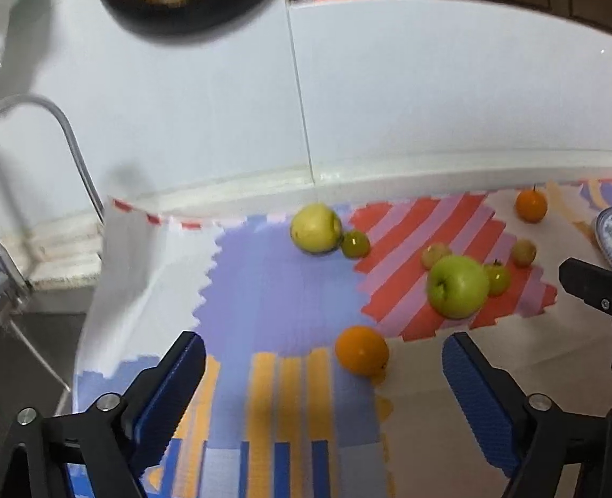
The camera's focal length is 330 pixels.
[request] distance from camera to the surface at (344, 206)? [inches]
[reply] The depth is 14.9 in.
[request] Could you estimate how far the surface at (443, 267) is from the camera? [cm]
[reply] The camera is 22.6 cm from the surface at (443, 267).
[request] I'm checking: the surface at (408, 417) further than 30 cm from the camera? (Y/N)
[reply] N
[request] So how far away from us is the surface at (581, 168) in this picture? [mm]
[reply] It's 332 mm away.
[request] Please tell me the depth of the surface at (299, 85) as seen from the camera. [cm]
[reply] Roughly 31.4 cm from the viewpoint.
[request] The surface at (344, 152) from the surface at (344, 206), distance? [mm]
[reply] 63 mm or so.
